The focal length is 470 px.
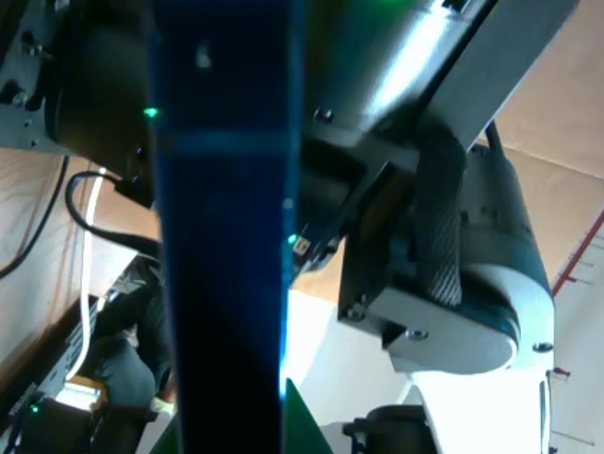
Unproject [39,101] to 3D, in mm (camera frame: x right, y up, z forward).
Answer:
(-87, 42, 147)

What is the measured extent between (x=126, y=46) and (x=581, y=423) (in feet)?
12.812

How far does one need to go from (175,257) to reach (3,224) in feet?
1.171

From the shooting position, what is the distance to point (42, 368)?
47.2 cm

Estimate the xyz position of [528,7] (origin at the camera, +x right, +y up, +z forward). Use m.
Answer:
(0.050, 0.049, 0.111)

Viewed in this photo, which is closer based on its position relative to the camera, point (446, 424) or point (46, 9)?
point (46, 9)

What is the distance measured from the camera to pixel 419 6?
0.103 metres

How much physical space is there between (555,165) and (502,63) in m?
0.853

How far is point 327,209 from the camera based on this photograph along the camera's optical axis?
146 millimetres

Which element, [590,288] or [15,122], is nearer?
[15,122]

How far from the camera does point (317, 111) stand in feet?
0.380

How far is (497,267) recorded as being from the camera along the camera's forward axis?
163mm

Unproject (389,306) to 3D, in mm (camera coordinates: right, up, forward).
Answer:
(26, -24, 146)

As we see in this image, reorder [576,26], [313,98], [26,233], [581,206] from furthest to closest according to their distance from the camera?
[581,206] → [576,26] → [26,233] → [313,98]

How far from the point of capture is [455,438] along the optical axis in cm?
23.8

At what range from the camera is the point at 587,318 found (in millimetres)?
3055

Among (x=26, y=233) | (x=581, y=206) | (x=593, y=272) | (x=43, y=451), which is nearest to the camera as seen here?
(x=26, y=233)

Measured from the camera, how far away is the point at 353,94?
113 mm

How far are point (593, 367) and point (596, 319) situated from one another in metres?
0.338

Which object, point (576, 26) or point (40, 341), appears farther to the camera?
point (576, 26)

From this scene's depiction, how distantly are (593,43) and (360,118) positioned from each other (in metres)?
0.853

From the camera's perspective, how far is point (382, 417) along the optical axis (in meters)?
0.364

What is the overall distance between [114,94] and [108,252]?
0.545 metres
